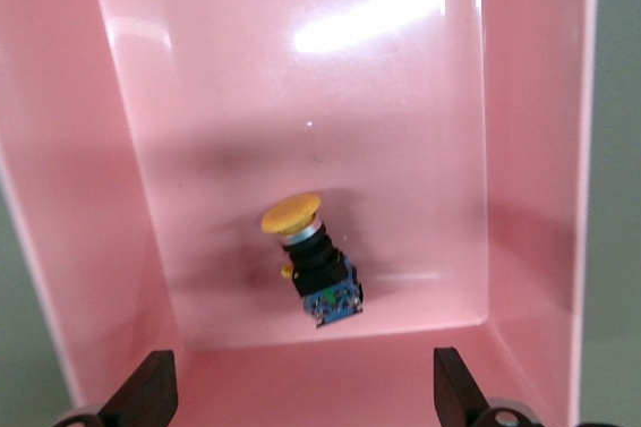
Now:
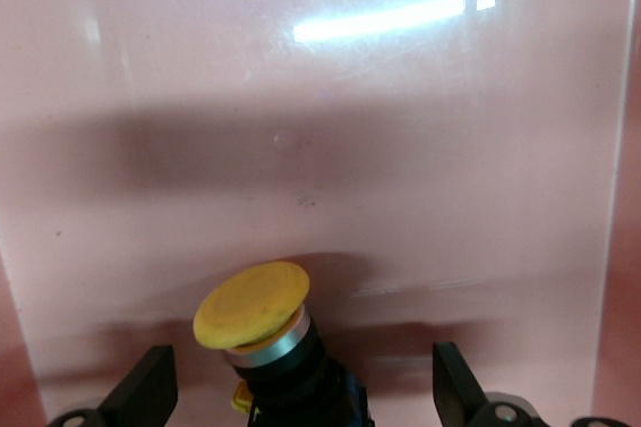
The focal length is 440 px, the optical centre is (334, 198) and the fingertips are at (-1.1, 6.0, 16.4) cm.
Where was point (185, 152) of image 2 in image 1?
[250, 138]
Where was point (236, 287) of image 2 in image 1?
[282, 206]
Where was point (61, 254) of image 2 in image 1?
[181, 197]
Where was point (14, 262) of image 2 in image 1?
[154, 205]
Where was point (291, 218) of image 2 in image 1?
[309, 169]
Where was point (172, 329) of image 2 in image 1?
[244, 238]
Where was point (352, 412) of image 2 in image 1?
[347, 272]
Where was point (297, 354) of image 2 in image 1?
[316, 237]
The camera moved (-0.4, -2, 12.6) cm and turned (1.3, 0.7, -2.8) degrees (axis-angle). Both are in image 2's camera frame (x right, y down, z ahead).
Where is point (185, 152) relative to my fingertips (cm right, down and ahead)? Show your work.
Same point in image 1: (250, 138)
Lens distortion: small
Without the rotation = (250, 138) rotated by (-1.3, -0.7, 2.8) degrees = (247, 144)
Parallax in x = 247 - 185 = 62 px
Pixels from centre = 247 - 334 = -87 px
Depth = (focal length × move right - pixels from centre × move ahead) / parallax = (440 × (-0.4) - (-87) × 12.6) / 62 = (-176 - (-1096.2)) / 62 = 920.2 / 62 = 14.8 cm
Right of the camera = (x - centre x) × depth / focal length = (185 - 334) × 14.8 / 440 = -5.0 cm
Down from the camera = (y - centre y) × depth / focal length = (152 - 198) × 14.8 / 440 = -1.5 cm
Offset = (right, down, depth) - fingertips = (-5.0, -1.5, 14.8) - (-1.1, 6.0, 16.4) = (-3.9, -7.5, -1.6) cm
Is that point where the fingertips would close? no
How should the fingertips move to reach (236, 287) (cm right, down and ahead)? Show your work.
Same point in image 1: (282, 206)
Lens distortion: small
Without the rotation = (282, 206) rotated by (-1.3, -0.7, 2.8) degrees = (276, 213)
Parallax in y = 213 - 287 = -74 px
Pixels from centre = 213 - 198 = 15 px
Depth = (focal length × move down - pixels from centre × move ahead) / parallax = (440 × (-2) - 15 × 12.6) / (-74) = (-880 - 189) / (-74) = -1069 / (-74) = 14.4 cm
Right of the camera = (x - centre x) × depth / focal length = (236 - 334) × 14.4 / 440 = -3.2 cm
Down from the camera = (y - centre y) × depth / focal length = (287 - 198) × 14.4 / 440 = 2.9 cm
Offset = (right, down, depth) - fingertips = (-3.2, 2.9, 14.4) - (-1.1, 6.0, 16.4) = (-2.1, -3.1, -2.0) cm
Is that point where the fingertips would close? no
